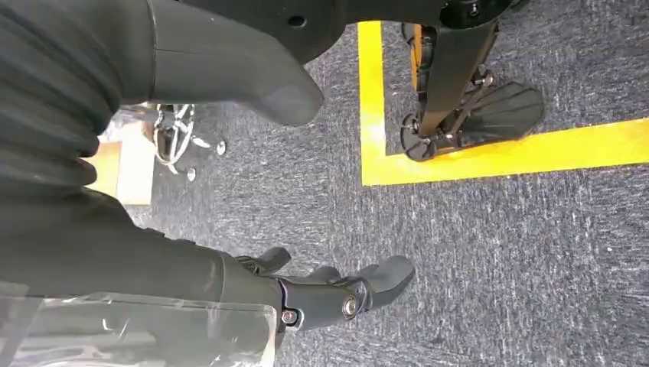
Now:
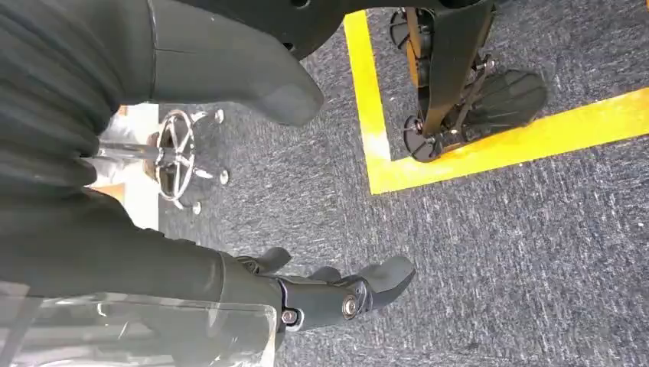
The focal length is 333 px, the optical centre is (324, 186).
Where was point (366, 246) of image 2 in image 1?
[351, 235]
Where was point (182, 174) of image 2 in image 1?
[180, 140]
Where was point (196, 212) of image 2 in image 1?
[190, 179]
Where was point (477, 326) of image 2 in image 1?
[445, 323]
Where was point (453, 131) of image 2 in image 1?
[448, 136]
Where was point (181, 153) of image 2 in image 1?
[181, 118]
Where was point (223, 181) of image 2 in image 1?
[220, 152]
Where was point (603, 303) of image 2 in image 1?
[562, 317]
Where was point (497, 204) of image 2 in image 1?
[480, 211]
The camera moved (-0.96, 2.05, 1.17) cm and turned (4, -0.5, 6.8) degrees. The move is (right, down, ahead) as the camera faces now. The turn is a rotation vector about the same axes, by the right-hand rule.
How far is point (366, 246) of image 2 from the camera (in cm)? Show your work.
In image 1: (351, 235)
Lens distortion: small
Without the rotation = (351, 235) rotated by (-4, 0.5, -6.8) degrees = (361, 255)
Shift in y = 255 - 246 = 9 px, too small to triangulate
Depth by eye ≈ 70.6 cm
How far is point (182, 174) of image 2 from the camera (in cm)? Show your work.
In image 1: (180, 140)
Lens distortion: small
Without the rotation = (180, 140) rotated by (-4, 0.5, -6.8) degrees = (181, 181)
Shift in y = 181 - 174 = 7 px, too small to triangulate
Depth by eye ≈ 112.1 cm
